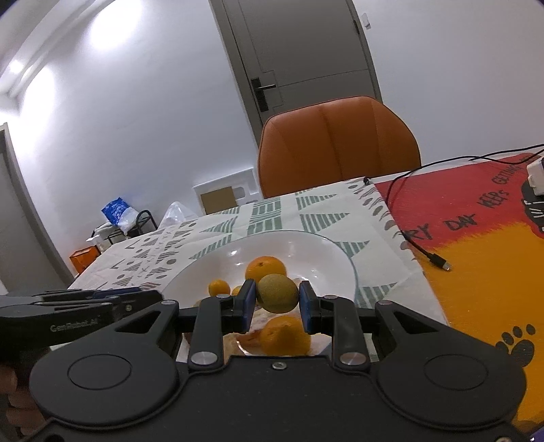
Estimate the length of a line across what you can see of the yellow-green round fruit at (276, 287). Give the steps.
Physical size ≈ 2.1 cm
Endpoints: (275, 274), (280, 313)
Size in pixels = √((280 - 275)² + (313 - 274)²) = 39 px
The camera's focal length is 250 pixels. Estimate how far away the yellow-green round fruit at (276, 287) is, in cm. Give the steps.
Depth = focal length · physical size / size in pixels = 250 · 2.1 / 39 = 13.5 cm
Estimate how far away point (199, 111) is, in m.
1.52
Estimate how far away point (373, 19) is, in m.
1.01
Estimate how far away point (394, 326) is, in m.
0.07
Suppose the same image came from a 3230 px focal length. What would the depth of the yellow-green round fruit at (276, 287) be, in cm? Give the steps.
Depth = focal length · physical size / size in pixels = 3230 · 2.1 / 39 = 173.9 cm
